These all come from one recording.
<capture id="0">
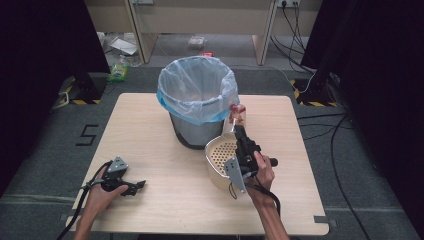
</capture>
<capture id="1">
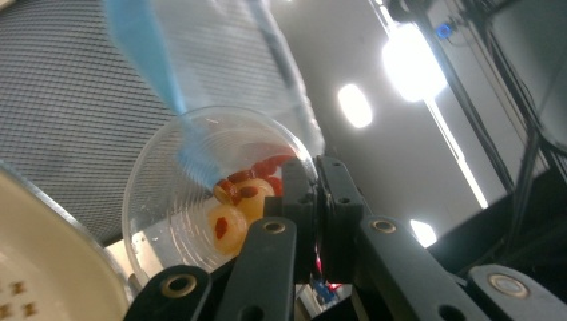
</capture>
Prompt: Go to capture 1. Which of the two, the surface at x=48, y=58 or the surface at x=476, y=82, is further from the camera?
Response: the surface at x=476, y=82

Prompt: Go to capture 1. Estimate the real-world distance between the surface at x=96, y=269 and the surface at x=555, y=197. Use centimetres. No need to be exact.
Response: approximately 124 centimeters

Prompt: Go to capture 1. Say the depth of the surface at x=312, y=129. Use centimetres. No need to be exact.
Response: approximately 20 centimeters

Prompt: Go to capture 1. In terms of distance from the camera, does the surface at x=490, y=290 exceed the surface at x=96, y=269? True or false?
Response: false

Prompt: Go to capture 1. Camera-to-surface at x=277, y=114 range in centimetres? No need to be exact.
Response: approximately 18 centimeters

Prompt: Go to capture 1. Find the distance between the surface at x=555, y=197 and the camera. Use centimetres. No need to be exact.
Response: approximately 92 centimeters

